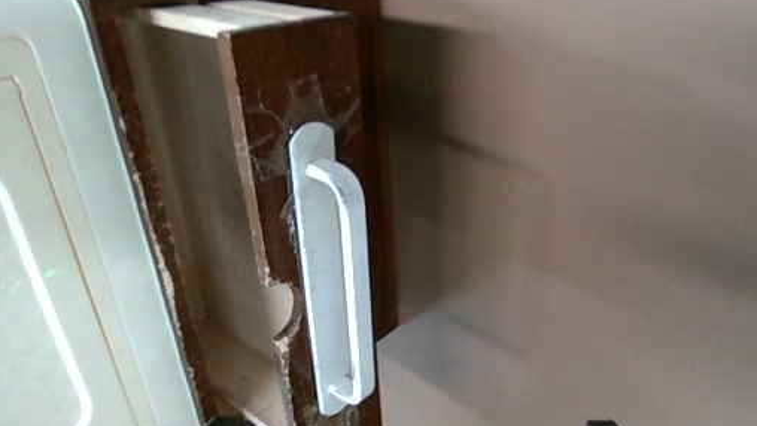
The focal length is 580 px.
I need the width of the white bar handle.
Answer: about 40 mm
